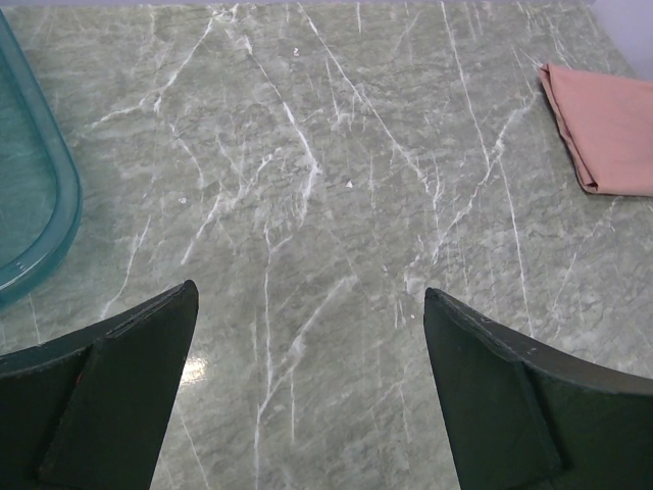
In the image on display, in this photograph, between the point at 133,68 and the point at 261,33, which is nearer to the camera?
the point at 133,68

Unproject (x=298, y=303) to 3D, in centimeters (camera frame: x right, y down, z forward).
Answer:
(-2.5, 5.3, 38.0)

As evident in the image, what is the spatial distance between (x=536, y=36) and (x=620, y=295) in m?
0.44

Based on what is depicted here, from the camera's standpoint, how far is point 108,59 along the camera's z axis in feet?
1.43

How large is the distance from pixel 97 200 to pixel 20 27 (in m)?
0.23

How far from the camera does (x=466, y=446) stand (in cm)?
10.5

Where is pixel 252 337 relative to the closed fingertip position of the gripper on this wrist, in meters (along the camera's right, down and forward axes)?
(-0.059, 0.063, 0.209)

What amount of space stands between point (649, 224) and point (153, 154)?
0.64m

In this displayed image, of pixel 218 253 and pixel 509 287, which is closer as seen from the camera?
pixel 218 253

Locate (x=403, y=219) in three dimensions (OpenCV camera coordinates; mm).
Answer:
(88, -31, 447)

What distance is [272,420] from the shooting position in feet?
1.10

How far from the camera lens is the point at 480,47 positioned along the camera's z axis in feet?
1.98

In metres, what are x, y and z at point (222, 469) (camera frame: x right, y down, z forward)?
(-0.081, 0.175, 0.313)

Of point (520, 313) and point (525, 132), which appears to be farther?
point (525, 132)

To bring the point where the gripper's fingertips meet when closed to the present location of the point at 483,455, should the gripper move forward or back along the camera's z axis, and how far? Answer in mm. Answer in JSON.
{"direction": "back", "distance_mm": 56}

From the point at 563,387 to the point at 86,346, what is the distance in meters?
0.09

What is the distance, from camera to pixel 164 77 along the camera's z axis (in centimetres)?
44.4

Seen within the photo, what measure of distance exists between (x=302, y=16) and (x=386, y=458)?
537 millimetres

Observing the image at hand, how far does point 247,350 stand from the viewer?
0.35 metres

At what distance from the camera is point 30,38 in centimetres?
42.1

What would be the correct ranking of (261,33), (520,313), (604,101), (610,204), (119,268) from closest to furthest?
(119,268)
(520,313)
(261,33)
(610,204)
(604,101)

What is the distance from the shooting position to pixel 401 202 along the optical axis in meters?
0.45

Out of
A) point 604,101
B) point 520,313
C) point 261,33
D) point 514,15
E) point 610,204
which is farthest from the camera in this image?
point 514,15

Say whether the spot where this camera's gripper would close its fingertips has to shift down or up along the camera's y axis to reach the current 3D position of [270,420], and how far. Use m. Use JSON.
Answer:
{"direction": "down", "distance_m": 0.128}

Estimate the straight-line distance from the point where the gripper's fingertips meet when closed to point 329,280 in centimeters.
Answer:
24.9

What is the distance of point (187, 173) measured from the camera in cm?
40.5

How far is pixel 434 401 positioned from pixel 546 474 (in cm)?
32.9
